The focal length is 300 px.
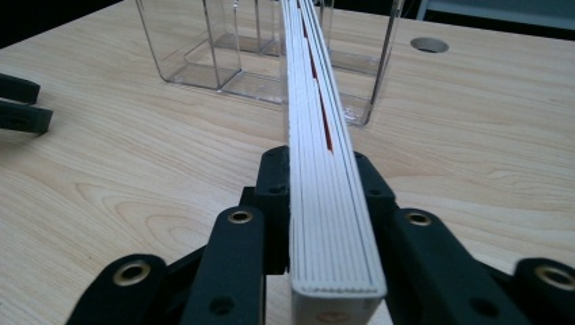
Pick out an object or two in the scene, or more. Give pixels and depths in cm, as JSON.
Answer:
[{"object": "book", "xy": [326, 197], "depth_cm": 7.3}, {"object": "organizer", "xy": [224, 46], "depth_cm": 29.8}]

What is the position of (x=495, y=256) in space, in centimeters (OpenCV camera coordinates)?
(13.3, 5.9, 18.6)

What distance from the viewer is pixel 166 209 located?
0.713 feet

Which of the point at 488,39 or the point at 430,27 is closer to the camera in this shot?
the point at 488,39

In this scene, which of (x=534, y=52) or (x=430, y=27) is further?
(x=430, y=27)

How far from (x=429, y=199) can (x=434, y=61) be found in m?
0.227

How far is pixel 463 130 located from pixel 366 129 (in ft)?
0.291

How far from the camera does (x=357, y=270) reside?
60 mm

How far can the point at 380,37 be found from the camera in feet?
1.368

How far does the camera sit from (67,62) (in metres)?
0.380

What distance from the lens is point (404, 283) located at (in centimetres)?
6.7

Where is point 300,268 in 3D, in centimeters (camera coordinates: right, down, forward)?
(0.3, 2.2, 6.0)

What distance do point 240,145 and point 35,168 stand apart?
17.5cm

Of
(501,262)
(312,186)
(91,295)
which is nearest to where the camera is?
(91,295)

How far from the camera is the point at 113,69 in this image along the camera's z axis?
365 millimetres

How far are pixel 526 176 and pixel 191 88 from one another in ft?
1.073

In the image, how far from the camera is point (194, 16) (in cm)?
36.2

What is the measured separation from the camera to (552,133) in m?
0.267
